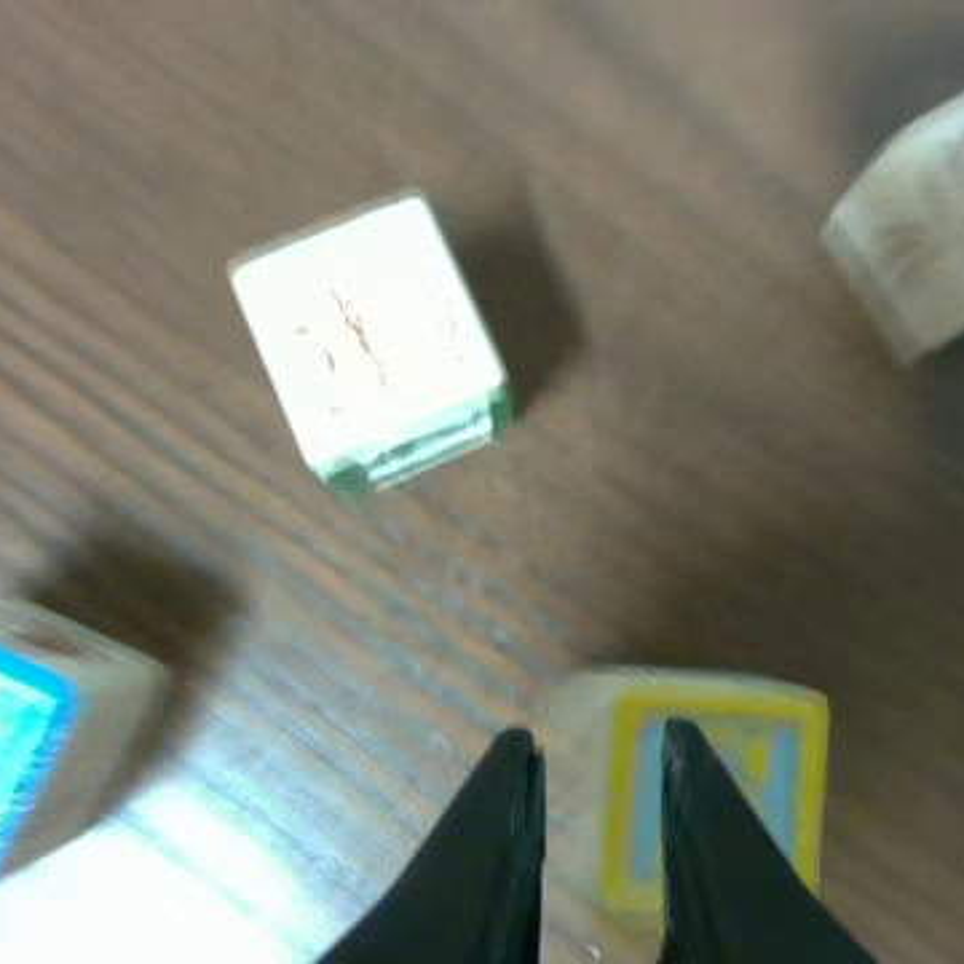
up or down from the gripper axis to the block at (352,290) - up
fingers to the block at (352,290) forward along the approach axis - 5 cm
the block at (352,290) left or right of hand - left
